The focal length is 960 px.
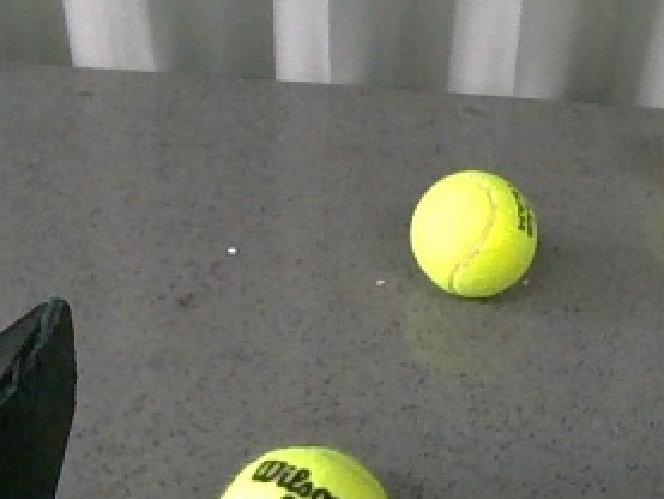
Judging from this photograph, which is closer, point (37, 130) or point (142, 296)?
point (142, 296)

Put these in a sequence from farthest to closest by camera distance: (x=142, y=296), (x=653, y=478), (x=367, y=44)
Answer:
1. (x=367, y=44)
2. (x=142, y=296)
3. (x=653, y=478)

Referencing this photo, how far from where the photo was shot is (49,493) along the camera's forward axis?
3.88 inches

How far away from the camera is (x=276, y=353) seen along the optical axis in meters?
0.482

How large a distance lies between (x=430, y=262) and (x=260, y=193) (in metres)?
0.140

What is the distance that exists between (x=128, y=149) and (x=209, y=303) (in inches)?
6.54

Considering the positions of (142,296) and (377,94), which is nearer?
(142,296)

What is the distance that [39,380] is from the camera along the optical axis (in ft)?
0.304

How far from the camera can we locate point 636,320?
0.509 metres

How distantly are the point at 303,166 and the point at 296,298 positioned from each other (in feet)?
0.428

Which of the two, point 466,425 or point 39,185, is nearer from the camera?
point 466,425

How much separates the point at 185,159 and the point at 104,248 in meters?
0.102

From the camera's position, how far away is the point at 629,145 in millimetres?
656

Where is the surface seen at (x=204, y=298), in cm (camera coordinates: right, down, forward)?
(-6.6, 2.5, 51.3)

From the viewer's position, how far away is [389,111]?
68.3 cm

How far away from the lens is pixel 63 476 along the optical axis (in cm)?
42.0

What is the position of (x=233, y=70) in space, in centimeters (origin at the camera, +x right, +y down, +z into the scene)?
(-7.6, -13.9, 73.6)

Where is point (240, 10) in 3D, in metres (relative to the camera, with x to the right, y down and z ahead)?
(-0.068, -0.178, 0.702)

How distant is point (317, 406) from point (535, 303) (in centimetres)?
13.8

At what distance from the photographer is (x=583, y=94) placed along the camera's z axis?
0.714 m

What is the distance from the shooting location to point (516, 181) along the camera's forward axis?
0.613 metres

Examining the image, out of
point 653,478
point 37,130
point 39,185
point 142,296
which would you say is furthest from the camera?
point 37,130
